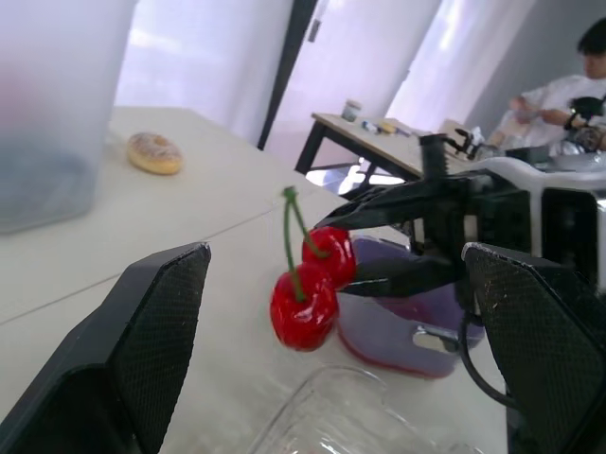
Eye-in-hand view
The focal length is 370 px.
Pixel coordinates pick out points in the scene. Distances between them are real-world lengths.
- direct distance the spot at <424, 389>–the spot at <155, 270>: 36.9 centimeters
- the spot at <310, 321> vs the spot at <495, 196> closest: the spot at <310, 321>
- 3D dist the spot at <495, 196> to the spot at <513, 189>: 0.9 centimeters
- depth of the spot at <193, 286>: 8.6 centimeters
